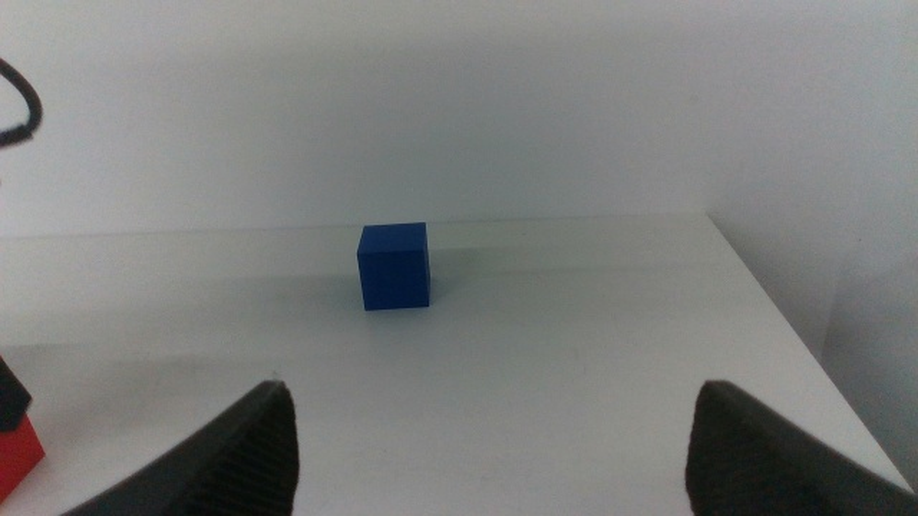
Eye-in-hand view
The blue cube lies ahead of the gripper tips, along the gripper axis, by 35.6 centimetres.
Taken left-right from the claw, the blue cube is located 5.8 centimetres to the left.
